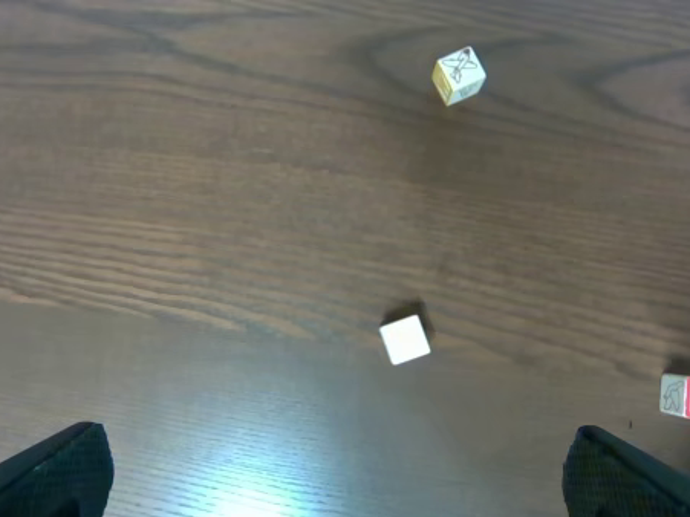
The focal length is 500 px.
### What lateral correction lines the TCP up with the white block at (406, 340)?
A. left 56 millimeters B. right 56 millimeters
B

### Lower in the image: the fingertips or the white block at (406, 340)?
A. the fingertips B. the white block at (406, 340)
A

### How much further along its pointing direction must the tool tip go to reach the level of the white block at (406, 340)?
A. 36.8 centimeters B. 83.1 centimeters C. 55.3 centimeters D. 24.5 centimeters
D

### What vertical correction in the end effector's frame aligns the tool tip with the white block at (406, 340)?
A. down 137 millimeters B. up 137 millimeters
A

